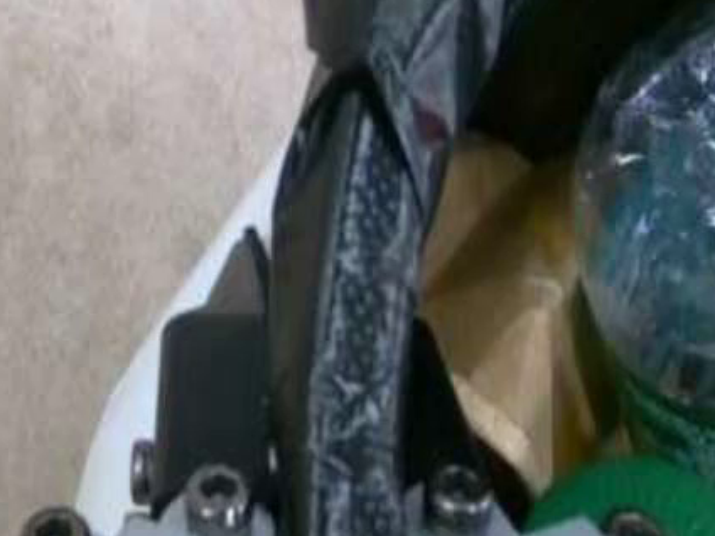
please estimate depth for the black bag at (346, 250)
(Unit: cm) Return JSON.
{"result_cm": 9.4}
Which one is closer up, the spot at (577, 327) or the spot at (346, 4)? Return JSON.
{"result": "spot at (346, 4)"}
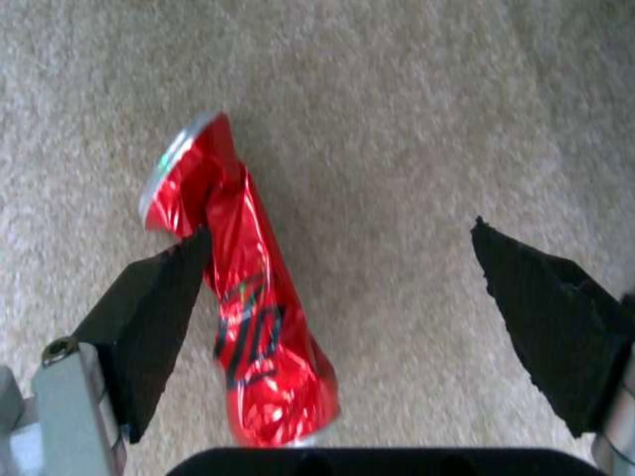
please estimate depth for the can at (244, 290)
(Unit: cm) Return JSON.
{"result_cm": 14.1}
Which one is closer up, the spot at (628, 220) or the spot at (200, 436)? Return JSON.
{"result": "spot at (200, 436)"}
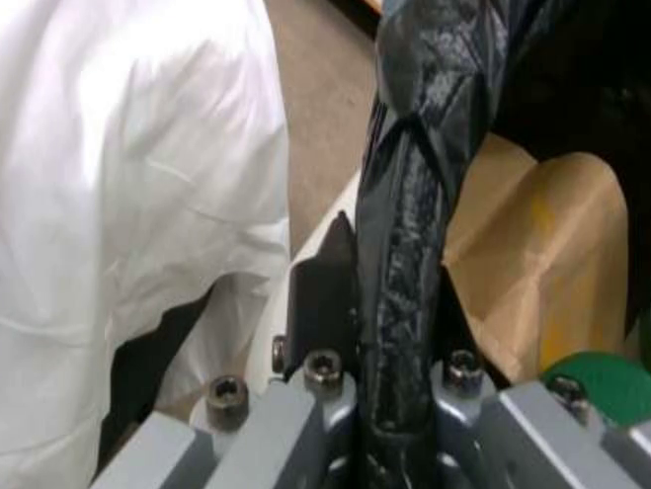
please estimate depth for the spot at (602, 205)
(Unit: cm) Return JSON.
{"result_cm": 16.5}
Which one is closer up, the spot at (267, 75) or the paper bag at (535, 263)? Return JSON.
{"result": "paper bag at (535, 263)"}
